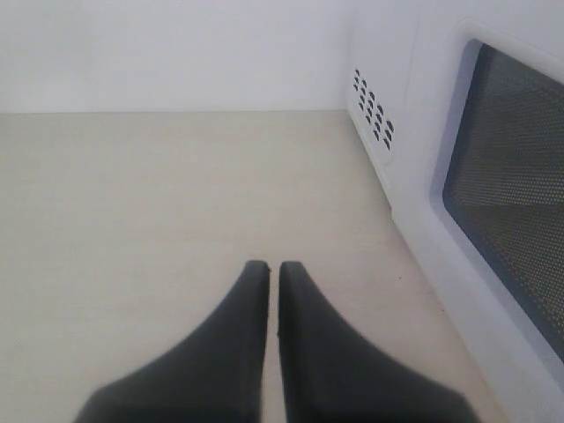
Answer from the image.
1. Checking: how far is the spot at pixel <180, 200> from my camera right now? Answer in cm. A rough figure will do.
around 46 cm
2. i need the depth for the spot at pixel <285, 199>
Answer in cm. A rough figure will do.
around 46 cm
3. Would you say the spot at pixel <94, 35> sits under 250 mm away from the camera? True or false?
false
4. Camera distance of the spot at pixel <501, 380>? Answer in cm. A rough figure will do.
around 26 cm
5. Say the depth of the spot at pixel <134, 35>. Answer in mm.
around 588 mm
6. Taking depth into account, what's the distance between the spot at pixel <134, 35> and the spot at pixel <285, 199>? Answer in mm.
around 322 mm
